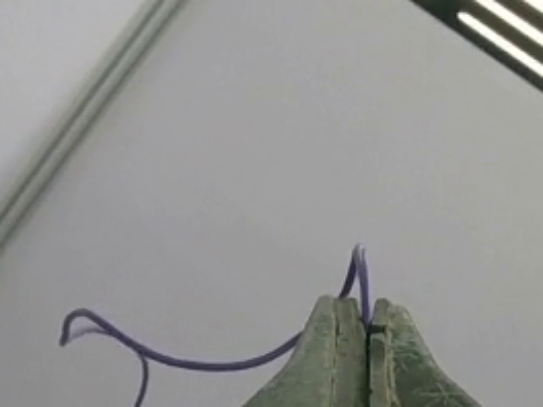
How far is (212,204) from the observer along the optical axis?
1025 millimetres

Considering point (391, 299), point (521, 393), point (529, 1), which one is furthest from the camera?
point (529, 1)

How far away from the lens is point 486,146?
0.90 m

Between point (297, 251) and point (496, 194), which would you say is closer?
point (496, 194)

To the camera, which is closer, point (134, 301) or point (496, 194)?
point (496, 194)

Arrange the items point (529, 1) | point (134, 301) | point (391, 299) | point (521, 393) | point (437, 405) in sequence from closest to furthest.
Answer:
point (437, 405) < point (521, 393) < point (391, 299) < point (134, 301) < point (529, 1)

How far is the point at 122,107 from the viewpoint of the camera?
3.582ft

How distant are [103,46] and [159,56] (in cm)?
6.9

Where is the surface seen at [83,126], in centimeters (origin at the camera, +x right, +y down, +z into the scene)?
(-24.2, -10.0, 109.8)

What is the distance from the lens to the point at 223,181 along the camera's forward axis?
102.3cm

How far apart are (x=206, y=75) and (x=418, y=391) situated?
3.204ft

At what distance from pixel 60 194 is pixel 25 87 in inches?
6.30

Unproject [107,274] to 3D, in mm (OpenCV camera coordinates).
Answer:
(-206, 91, 1068)

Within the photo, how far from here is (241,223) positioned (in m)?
1.01

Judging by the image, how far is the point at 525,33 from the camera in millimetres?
3753

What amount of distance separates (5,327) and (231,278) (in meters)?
0.33

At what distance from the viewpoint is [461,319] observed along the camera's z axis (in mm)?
885

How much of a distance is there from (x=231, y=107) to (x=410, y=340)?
0.93 m

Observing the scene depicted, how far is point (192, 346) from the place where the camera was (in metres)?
1.01

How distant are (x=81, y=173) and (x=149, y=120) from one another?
0.12 m

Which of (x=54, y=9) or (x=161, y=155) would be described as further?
(x=161, y=155)

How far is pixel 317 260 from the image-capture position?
0.96 m

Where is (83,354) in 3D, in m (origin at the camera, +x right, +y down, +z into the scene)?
(-0.237, 0.194, 1.067)
